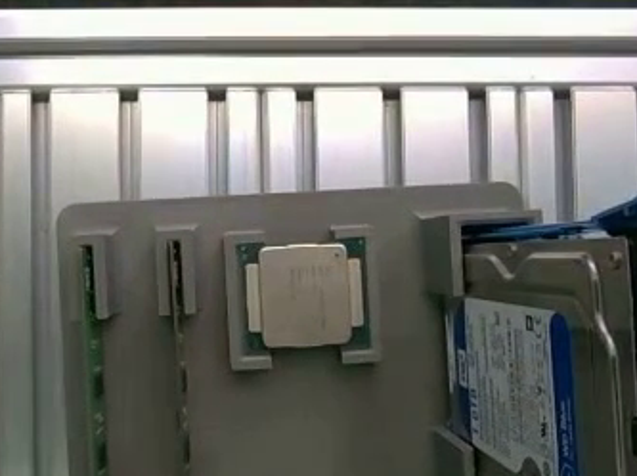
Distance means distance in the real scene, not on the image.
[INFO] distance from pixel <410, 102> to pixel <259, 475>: 180 millimeters
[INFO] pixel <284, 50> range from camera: 348 millimeters
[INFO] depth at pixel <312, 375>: 332 millimeters
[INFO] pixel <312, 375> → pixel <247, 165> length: 98 millimeters
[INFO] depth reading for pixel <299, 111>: 348 millimeters
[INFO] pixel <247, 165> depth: 340 millimeters
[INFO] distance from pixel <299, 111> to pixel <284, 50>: 29 millimeters
